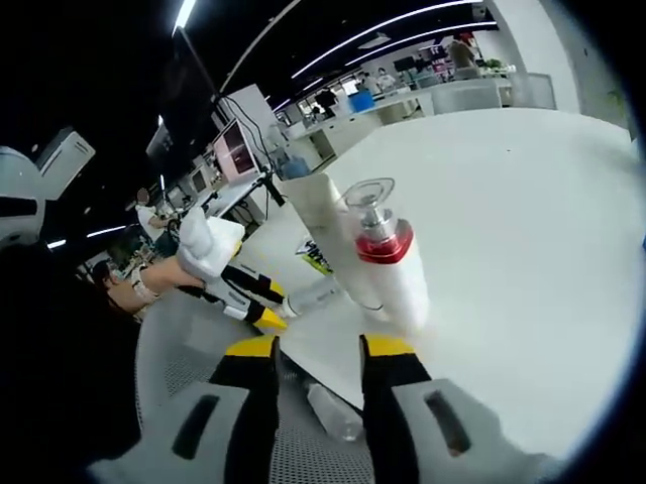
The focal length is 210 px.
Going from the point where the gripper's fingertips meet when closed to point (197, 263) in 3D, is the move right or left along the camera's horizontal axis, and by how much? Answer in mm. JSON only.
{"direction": "left", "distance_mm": 152}

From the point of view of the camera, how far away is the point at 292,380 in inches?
8.91

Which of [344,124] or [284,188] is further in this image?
[344,124]

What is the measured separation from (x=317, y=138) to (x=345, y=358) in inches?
152.76

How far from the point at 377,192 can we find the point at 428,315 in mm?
160

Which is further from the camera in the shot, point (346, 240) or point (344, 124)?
point (344, 124)

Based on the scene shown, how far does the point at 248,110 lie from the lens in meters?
3.689

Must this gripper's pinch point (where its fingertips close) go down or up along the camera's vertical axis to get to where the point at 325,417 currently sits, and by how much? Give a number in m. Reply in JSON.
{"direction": "down", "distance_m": 0.123}

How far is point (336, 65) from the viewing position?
159.51 inches

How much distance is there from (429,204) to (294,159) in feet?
11.090

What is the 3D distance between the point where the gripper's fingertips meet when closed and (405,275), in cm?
6.2

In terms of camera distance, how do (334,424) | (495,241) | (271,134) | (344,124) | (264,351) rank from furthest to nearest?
(271,134) > (344,124) > (495,241) > (334,424) > (264,351)

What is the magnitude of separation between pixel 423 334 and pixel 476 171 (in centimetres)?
36.3

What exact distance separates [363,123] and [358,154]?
6.798 ft

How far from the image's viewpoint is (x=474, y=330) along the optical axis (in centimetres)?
16.1

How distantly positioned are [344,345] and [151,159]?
2167 mm

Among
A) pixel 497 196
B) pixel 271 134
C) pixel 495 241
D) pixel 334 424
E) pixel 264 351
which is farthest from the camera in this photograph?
pixel 271 134

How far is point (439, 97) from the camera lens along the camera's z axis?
0.864m

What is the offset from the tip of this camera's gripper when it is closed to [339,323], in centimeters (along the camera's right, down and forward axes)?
(1.3, 5.2, 13.5)

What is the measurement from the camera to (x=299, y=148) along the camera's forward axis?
3.454 metres

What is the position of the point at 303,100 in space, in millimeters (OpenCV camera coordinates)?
(-464, -3711, 4698)

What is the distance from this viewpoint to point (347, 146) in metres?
2.869

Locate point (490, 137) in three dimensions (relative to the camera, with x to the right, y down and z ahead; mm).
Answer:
(490, -301, 414)

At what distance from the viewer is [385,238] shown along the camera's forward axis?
14.0 cm

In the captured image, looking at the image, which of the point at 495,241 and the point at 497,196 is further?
the point at 497,196

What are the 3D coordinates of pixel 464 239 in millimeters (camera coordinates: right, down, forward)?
(204, -3, 252)

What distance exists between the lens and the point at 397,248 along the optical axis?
13.7 centimetres
